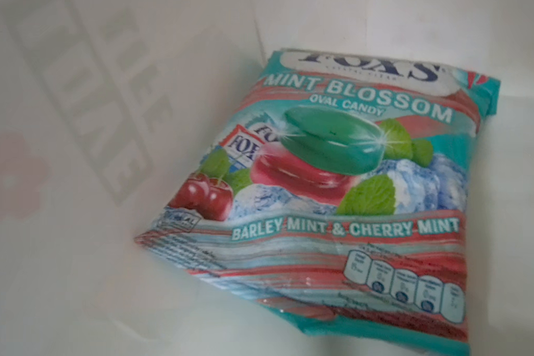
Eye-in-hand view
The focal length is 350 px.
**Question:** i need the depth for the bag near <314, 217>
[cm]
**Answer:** 17.7 cm

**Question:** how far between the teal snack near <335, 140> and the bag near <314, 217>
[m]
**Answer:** 0.043 m

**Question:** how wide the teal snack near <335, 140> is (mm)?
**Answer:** 35 mm

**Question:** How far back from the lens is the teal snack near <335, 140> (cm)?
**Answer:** 19.3 cm

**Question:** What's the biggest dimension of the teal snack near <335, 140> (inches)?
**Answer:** 2.2 in

